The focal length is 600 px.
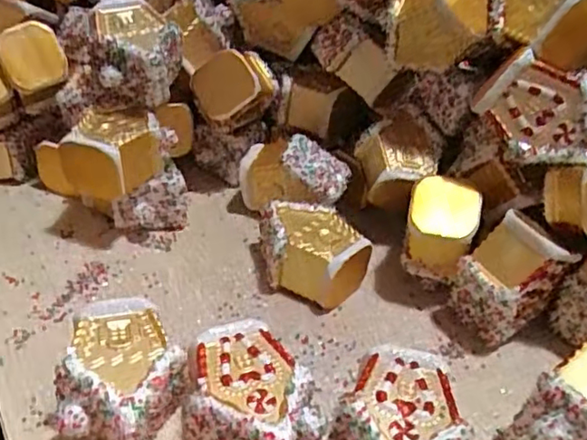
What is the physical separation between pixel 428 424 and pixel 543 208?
187 mm

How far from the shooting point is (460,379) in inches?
15.27

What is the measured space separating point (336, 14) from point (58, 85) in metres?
0.234

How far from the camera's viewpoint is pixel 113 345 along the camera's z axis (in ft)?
1.060

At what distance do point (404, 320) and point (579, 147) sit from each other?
16.0 centimetres

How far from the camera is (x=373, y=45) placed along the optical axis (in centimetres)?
49.0

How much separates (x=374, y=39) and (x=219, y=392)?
1.040ft

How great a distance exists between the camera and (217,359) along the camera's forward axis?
322mm

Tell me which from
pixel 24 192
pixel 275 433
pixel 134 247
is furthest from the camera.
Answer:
pixel 24 192

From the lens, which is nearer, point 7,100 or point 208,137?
point 7,100

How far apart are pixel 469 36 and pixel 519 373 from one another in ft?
0.760

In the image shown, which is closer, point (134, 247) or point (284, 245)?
point (284, 245)

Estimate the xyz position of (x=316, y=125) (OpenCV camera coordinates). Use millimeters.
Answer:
(20, -83, 528)

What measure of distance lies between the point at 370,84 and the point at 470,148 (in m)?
0.104

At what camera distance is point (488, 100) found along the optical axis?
0.386 metres

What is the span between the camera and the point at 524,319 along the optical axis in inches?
16.11

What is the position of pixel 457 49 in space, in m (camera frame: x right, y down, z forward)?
(0.118, -0.123, 0.436)

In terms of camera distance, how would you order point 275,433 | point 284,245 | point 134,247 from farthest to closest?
point 134,247 > point 284,245 > point 275,433

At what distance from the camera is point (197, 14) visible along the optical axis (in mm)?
499

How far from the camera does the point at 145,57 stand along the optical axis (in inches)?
16.57

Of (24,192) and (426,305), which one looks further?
(24,192)

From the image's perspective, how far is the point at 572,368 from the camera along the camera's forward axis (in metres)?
0.329

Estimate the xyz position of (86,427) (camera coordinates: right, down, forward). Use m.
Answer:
(-0.104, 0.105, 0.299)
